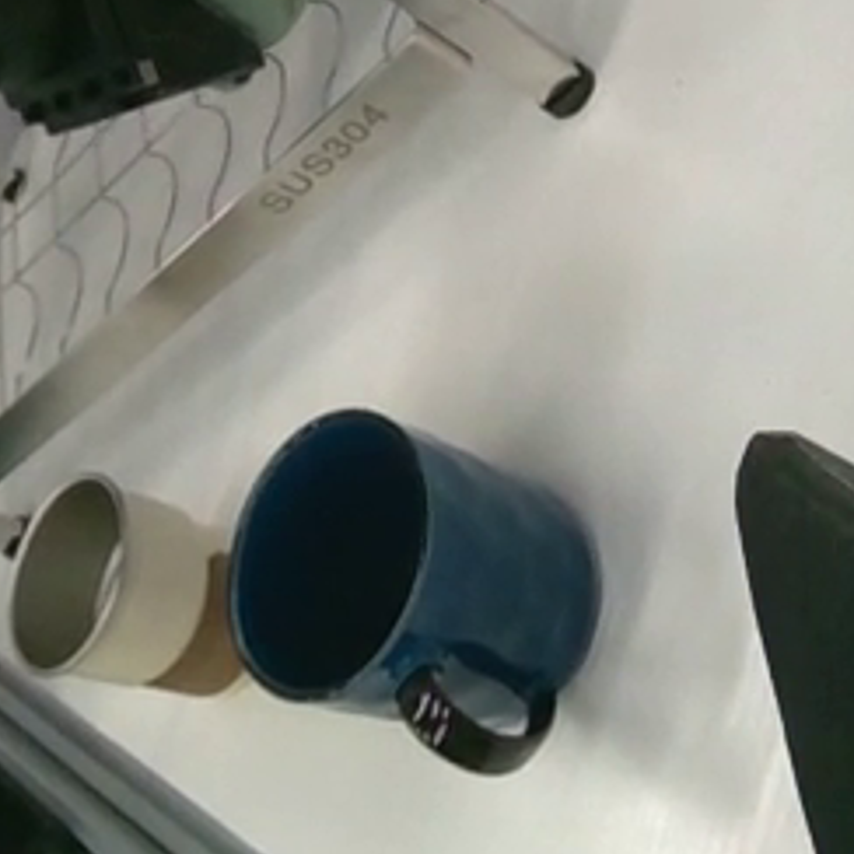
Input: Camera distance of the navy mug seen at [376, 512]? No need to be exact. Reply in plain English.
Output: The navy mug seen at [376, 512] lies at roughly 46 cm from the camera.
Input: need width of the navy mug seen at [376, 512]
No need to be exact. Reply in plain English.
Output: The navy mug seen at [376, 512] has a width of 8 cm.
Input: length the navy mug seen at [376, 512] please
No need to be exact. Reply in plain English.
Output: The longest visible dimension of the navy mug seen at [376, 512] is 12 cm.
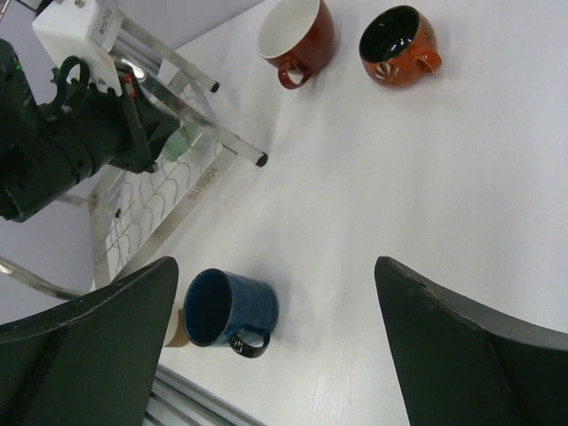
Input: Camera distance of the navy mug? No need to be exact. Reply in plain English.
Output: The navy mug lies at roughly 46 cm from the camera.
